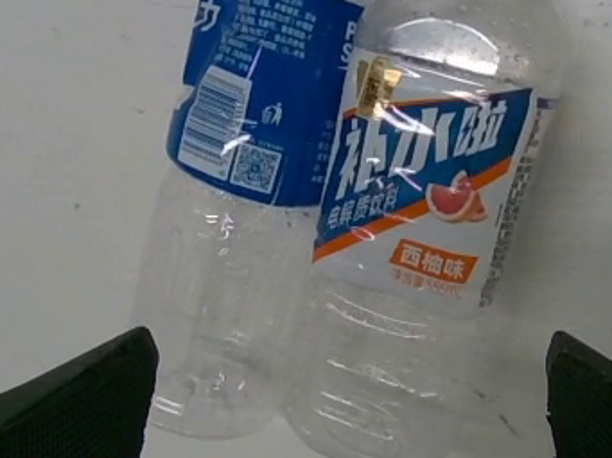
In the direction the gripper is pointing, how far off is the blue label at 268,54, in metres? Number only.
0.105
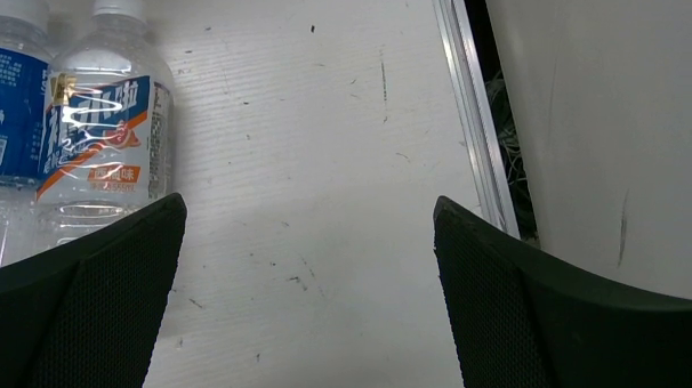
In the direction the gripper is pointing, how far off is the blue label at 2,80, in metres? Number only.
0.099
